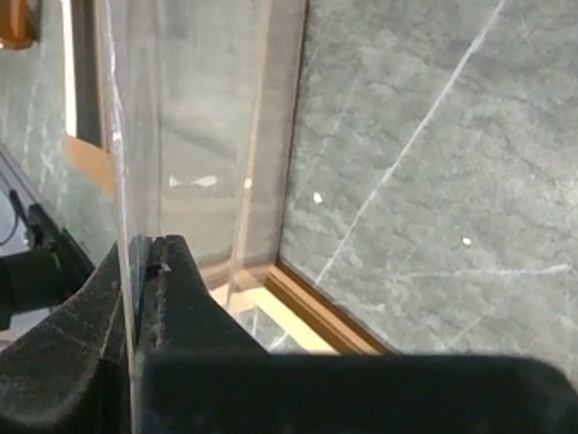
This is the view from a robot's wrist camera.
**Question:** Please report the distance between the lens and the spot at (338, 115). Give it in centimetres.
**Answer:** 37.8

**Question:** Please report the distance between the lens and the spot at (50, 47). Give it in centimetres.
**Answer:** 69.2

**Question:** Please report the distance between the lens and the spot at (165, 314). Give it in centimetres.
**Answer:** 9.7

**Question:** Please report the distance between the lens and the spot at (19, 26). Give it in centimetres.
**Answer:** 70.5

